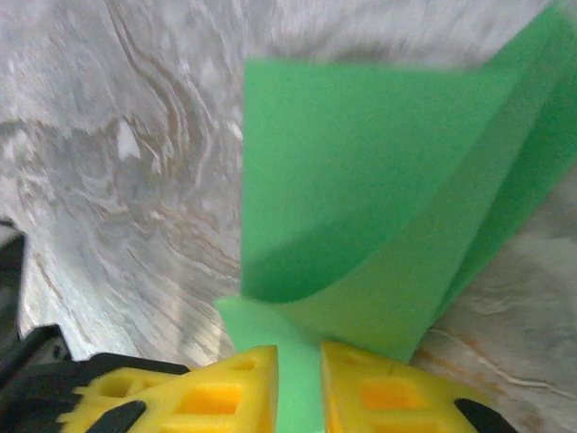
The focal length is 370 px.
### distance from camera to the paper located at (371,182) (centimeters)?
7.3 centimeters.

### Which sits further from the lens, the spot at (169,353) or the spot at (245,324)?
The spot at (169,353).

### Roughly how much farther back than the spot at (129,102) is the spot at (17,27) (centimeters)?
8.6 centimeters.

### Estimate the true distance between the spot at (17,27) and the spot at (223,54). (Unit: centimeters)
21.9 centimeters.

